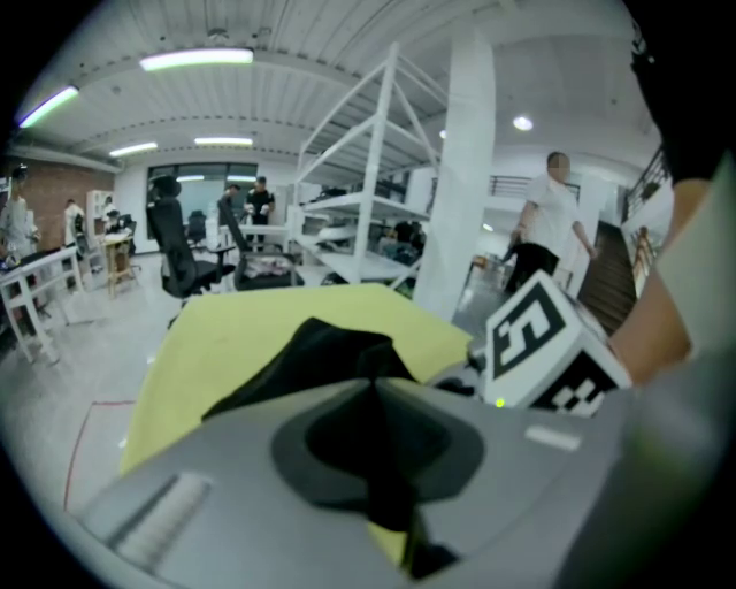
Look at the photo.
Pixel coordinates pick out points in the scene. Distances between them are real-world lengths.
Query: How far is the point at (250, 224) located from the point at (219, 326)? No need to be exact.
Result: 2.4 m
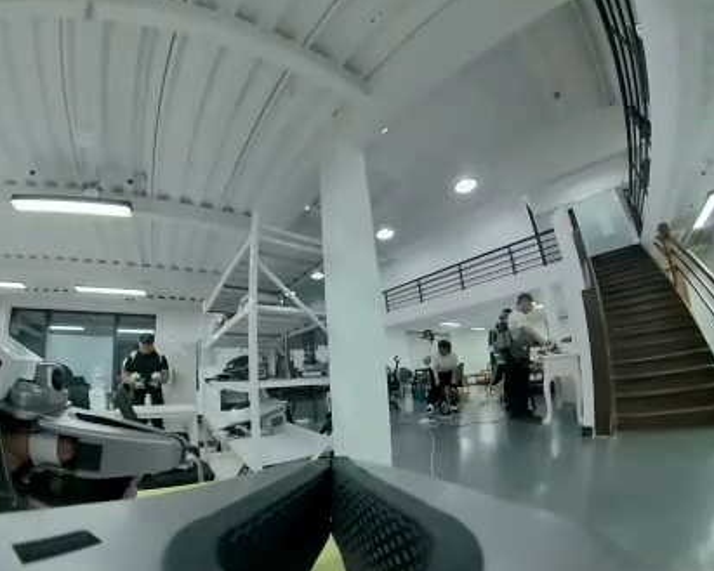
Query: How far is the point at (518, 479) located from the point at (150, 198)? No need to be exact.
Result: 4.0 m
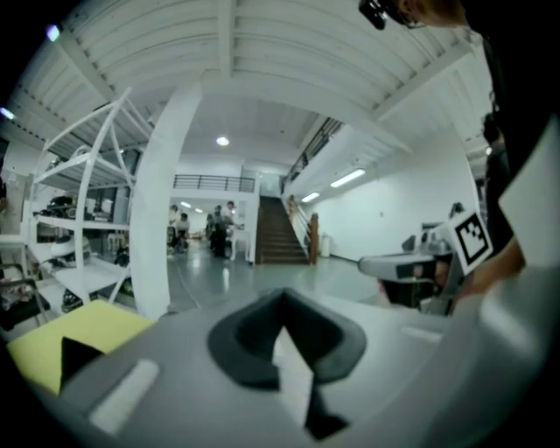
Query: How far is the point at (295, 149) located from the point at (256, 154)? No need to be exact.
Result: 2.2 m
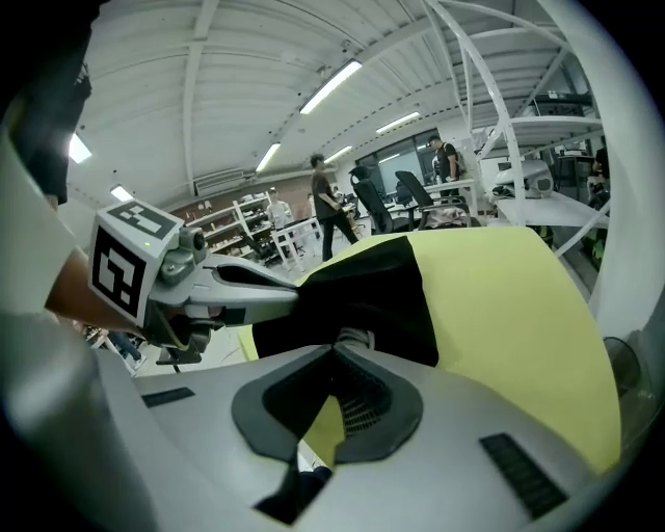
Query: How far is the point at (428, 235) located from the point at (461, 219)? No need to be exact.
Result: 1.0 m
